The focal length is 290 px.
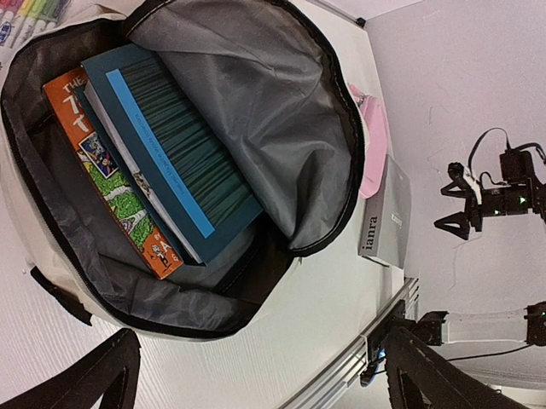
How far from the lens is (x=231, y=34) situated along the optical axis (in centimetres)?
18.7

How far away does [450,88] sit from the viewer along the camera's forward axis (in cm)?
57.7

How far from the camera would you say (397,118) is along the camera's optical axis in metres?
0.694

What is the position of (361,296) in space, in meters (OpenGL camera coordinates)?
(0.200, -0.204, -0.561)

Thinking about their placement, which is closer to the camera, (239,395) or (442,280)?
(239,395)

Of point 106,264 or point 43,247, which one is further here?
point 106,264

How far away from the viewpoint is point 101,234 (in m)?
0.223

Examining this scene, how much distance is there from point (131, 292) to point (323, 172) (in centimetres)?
19.8

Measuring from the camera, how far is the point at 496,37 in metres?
0.455

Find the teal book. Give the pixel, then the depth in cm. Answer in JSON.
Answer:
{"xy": [171, 144], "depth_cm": 20.0}

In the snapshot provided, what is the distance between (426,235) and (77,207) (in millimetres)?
767

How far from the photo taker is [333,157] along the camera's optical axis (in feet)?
0.860

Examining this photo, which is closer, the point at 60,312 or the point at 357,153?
the point at 60,312

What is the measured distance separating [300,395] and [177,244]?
0.378 meters

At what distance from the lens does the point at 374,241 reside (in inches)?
21.14

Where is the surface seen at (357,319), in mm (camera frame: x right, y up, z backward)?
(194, -252, -554)

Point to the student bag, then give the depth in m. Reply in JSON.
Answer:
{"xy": [257, 111], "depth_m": 0.223}

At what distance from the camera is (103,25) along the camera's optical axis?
192mm

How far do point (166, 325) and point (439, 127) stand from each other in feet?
2.332
